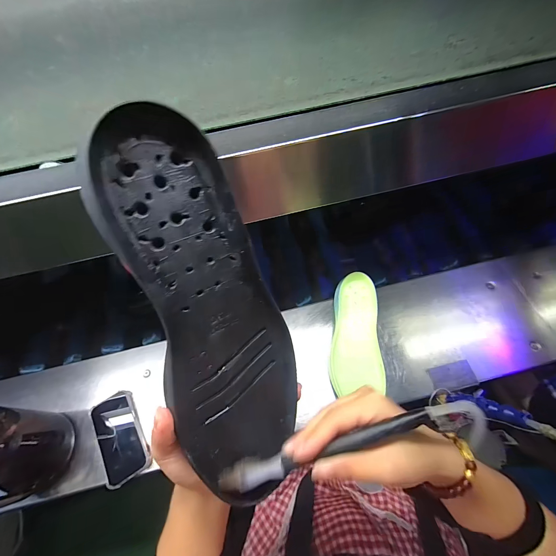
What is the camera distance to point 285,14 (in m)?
0.43

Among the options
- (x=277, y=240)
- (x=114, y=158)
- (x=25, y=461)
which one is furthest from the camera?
(x=277, y=240)

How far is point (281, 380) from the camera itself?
262 millimetres

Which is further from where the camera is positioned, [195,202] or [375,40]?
[375,40]

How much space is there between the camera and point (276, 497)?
0.42 m

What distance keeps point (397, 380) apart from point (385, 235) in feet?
1.26

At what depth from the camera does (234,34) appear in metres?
0.40

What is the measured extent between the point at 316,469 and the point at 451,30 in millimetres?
544

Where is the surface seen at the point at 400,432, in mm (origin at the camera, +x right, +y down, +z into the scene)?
(92, 116, 208)

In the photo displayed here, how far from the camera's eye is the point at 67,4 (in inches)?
20.47

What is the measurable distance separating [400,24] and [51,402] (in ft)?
2.90

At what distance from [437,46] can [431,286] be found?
444 mm

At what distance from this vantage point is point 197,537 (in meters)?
0.24

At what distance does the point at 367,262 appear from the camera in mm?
797

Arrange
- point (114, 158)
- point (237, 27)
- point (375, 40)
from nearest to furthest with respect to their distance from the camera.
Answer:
1. point (114, 158)
2. point (375, 40)
3. point (237, 27)

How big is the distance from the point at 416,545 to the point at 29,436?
0.64 metres

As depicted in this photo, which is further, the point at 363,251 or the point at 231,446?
the point at 363,251

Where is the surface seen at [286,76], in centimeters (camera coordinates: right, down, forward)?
(1.0, -24.4, 33.5)

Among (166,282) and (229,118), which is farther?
(229,118)

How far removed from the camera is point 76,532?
89.5cm

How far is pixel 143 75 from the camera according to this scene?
368 millimetres

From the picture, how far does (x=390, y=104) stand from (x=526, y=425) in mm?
449

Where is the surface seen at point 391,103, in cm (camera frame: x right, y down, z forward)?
(11.6, -17.8, 28.3)
